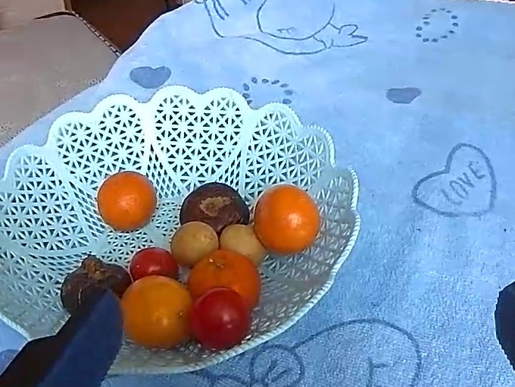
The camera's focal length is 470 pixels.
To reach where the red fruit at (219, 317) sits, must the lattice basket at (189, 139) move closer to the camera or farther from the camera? closer
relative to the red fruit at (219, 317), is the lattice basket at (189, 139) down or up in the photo up
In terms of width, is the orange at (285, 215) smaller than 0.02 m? no
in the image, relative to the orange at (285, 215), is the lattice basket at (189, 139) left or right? left
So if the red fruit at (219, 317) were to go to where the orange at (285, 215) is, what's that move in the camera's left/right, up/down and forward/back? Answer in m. right by 0.027 m, up by 0.040 m and forward by 0.049 m
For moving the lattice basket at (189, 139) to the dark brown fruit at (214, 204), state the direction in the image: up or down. down
